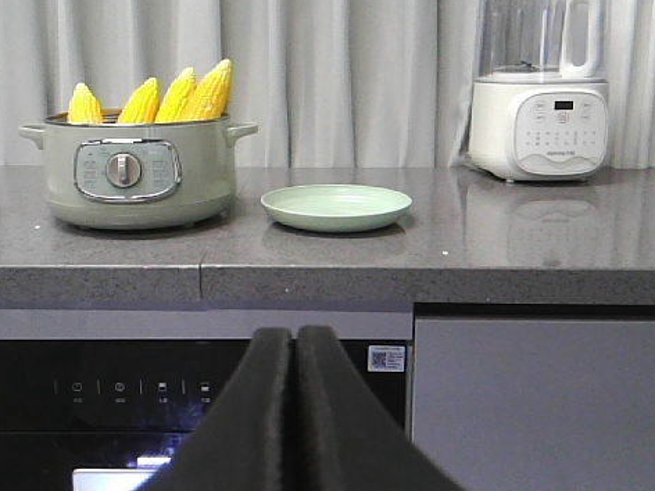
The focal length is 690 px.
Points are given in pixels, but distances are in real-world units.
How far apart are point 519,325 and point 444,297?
0.296 ft

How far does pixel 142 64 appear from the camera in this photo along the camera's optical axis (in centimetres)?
127.4

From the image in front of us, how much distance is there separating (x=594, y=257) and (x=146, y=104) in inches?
24.18

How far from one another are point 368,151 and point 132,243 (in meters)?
0.659

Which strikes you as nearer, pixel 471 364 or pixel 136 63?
pixel 471 364

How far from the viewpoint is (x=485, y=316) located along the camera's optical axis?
76.3 cm

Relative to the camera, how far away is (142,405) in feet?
2.574

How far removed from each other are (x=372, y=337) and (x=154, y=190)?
0.994 ft

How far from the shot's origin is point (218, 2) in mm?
1248

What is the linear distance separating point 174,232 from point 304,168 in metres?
0.528

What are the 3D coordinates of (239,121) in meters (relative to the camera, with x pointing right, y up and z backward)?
(-0.172, 0.244, -1.331)

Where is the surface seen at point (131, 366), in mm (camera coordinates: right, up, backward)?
(-219, -136, -770)

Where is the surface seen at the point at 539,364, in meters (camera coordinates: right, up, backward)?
(0.230, -0.129, -0.776)

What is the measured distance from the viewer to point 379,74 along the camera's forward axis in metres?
1.315

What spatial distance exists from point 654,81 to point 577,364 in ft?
2.508

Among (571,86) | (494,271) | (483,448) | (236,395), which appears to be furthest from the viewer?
(571,86)

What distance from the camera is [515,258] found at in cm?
76.6

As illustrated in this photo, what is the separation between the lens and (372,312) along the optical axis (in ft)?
2.489

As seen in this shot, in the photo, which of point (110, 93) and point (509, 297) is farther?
point (110, 93)

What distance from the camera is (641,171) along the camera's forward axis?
1.313 metres

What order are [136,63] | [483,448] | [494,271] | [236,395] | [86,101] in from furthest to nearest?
[136,63]
[86,101]
[483,448]
[494,271]
[236,395]

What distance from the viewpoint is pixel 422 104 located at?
4.327 ft

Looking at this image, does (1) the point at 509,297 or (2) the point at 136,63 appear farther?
(2) the point at 136,63
